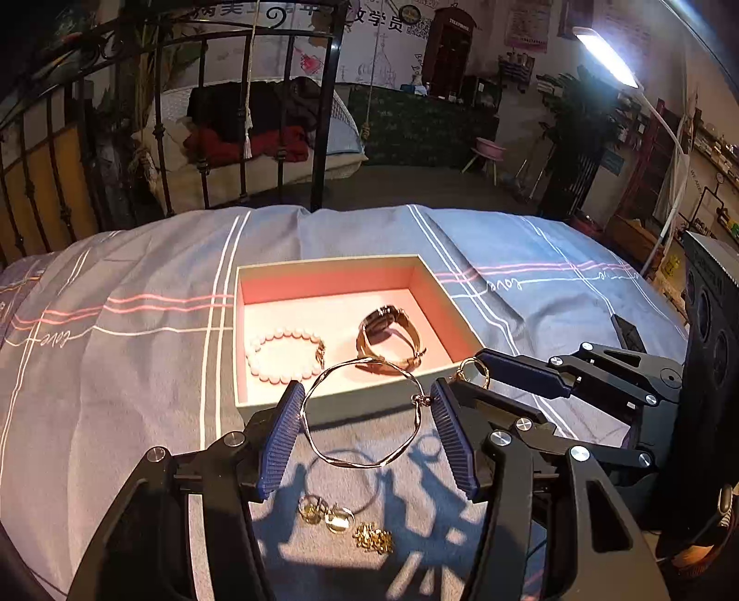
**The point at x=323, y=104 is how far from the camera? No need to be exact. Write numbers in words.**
Two feet.

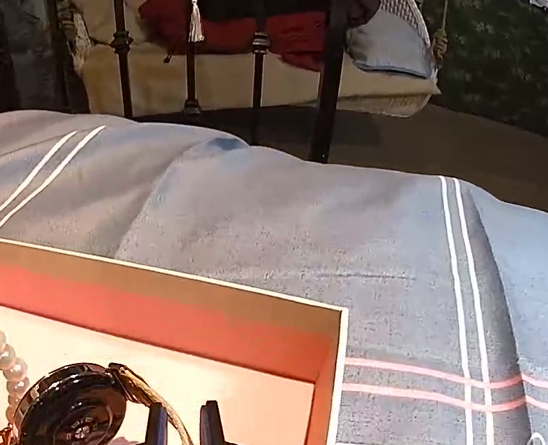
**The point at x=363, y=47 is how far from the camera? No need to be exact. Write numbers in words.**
Four feet.

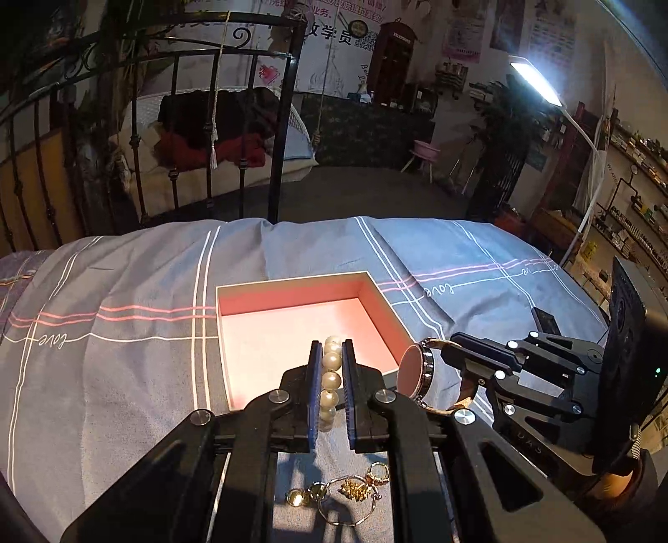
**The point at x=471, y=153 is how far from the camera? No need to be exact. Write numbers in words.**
Eight feet.

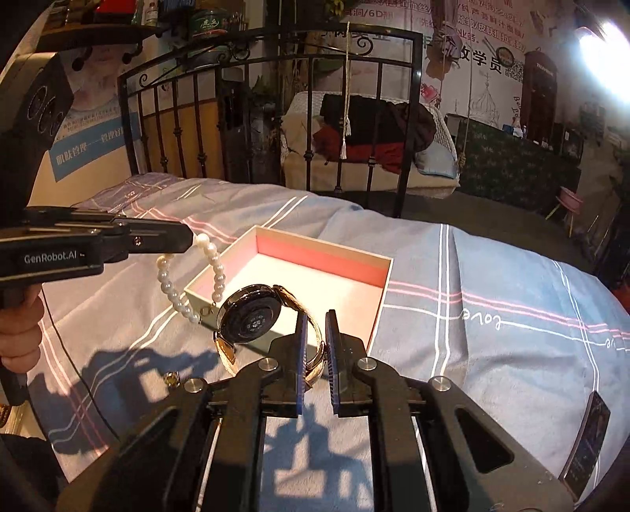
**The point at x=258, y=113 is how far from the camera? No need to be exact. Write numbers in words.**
Six feet.

